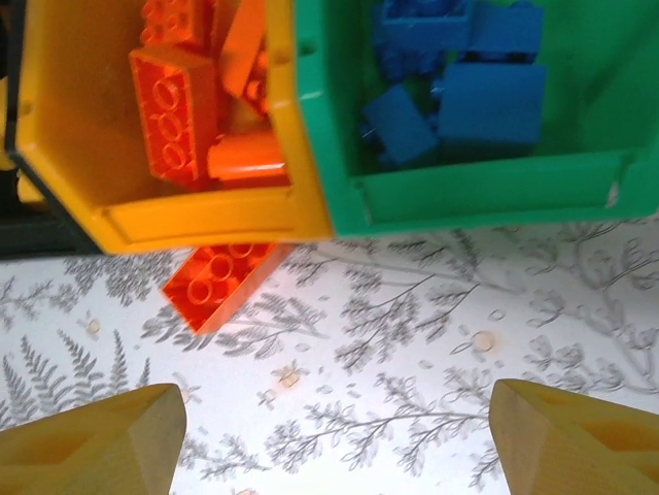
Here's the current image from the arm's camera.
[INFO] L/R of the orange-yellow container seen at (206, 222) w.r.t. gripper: left
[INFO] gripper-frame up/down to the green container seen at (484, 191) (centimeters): up by 2.8
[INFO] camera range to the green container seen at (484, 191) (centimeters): 14.9
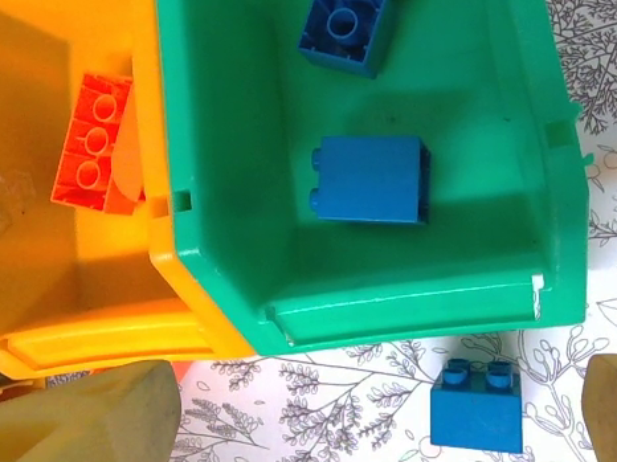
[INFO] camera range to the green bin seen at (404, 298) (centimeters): 17.4
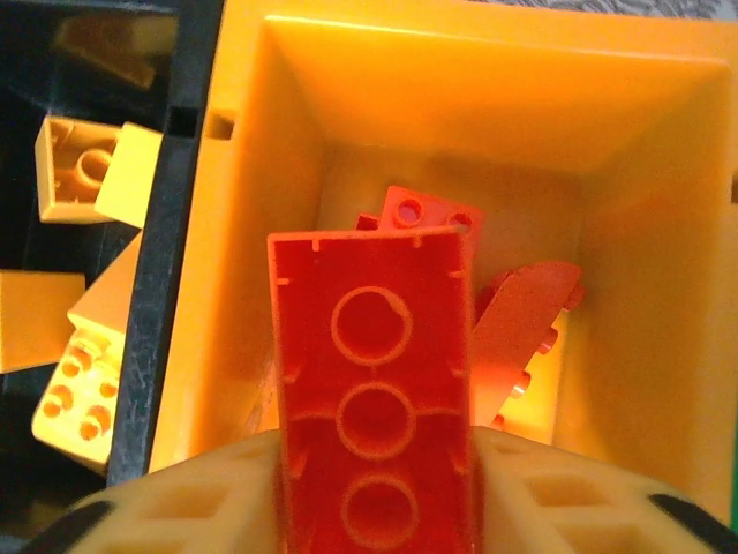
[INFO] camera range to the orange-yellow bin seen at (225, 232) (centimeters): 9.9
